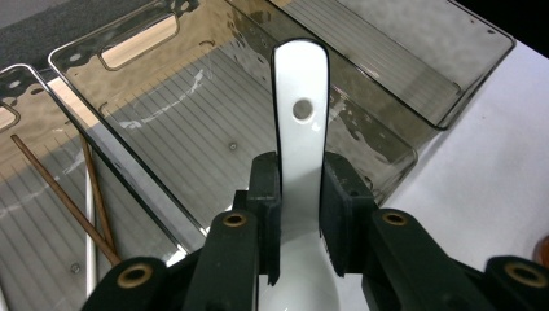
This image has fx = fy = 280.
As far as I can tell, the white ceramic spoon near (301, 130) is 90 millimetres from the camera.
The spot at pixel (361, 202) sits 74 millimetres from the camera.
Out of the spot at pixel (499, 123) and the spot at pixel (453, 224), closest to the camera is the spot at pixel (453, 224).
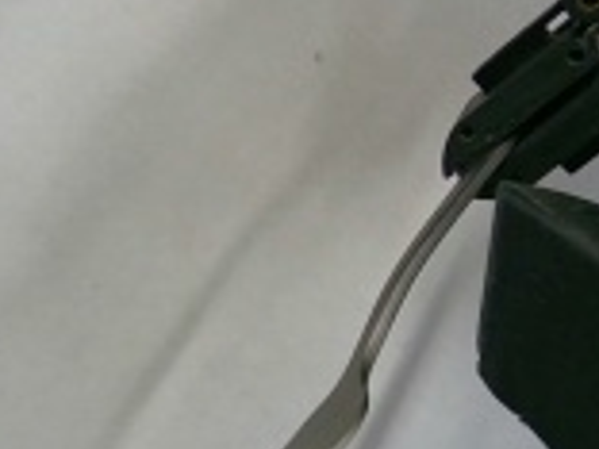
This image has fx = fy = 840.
As far as I can tell, the spot at pixel (163, 151) is 234 millimetres from the camera.
The spot at pixel (543, 1) sits 294 millimetres from the camera.
Out of the metal fork near (335, 420) and the spot at pixel (293, 70), closest to the camera is the metal fork near (335, 420).
